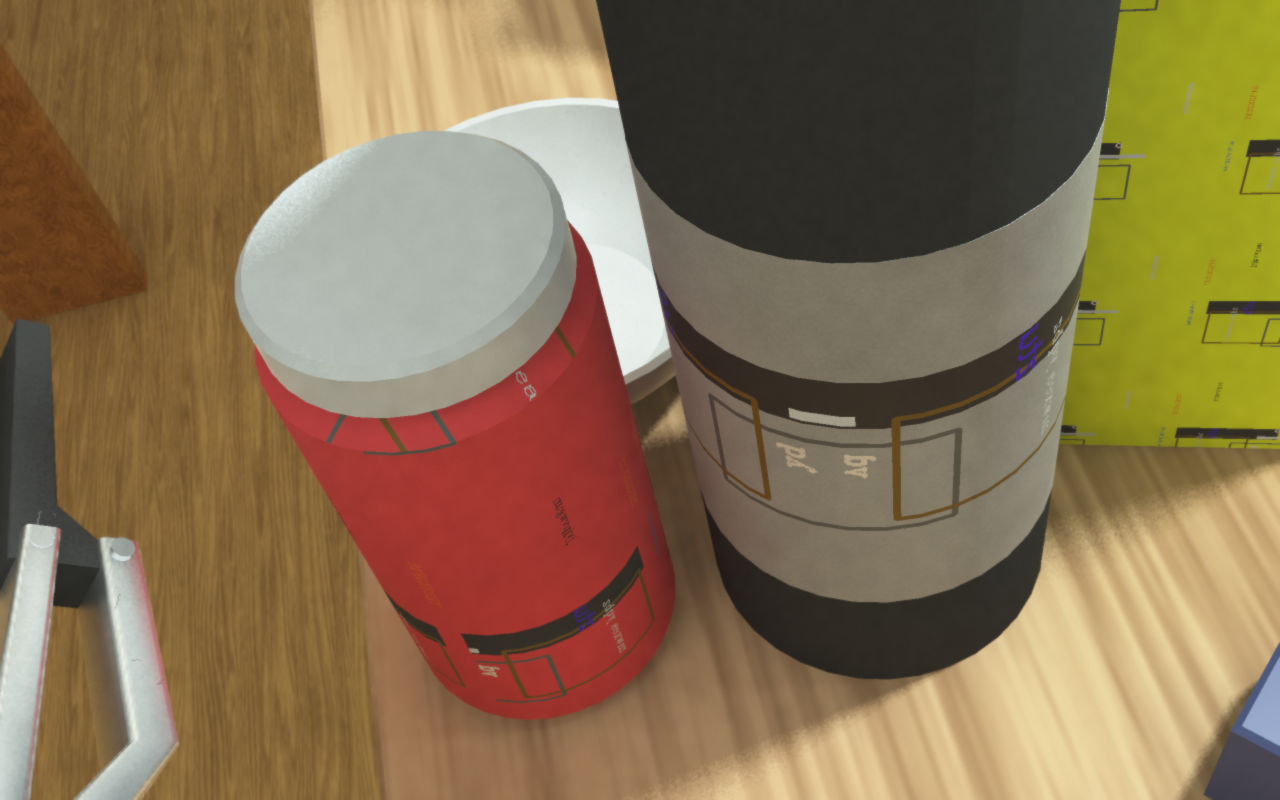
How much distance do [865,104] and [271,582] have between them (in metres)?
1.314

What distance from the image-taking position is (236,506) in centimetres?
149.9

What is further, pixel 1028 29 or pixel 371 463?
pixel 371 463

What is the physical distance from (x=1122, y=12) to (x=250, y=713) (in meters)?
1.228

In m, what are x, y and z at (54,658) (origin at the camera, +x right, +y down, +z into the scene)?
(-0.592, 0.262, 1.417)

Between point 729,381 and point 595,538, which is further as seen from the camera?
point 595,538

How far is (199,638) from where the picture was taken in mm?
1405

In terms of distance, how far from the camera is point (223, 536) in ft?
4.848

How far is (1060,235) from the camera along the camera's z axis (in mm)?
247

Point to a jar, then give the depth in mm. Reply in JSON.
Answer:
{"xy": [465, 413], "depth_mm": 261}

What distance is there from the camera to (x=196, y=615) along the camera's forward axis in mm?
1422

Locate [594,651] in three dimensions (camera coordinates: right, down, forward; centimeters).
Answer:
(-1.1, 6.1, 33.7)

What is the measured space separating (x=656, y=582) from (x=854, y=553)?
0.200 feet

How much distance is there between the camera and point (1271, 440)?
14.68 inches

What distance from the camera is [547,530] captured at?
0.964ft

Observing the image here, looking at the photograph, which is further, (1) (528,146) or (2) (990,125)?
(1) (528,146)

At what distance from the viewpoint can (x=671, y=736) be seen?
0.353m

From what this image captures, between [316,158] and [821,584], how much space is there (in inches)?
63.61
